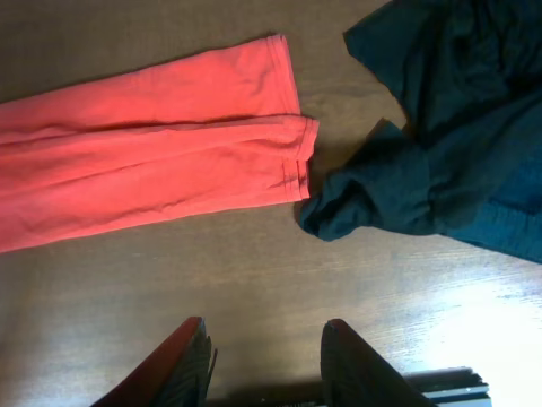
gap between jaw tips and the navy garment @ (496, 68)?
0.379 m.
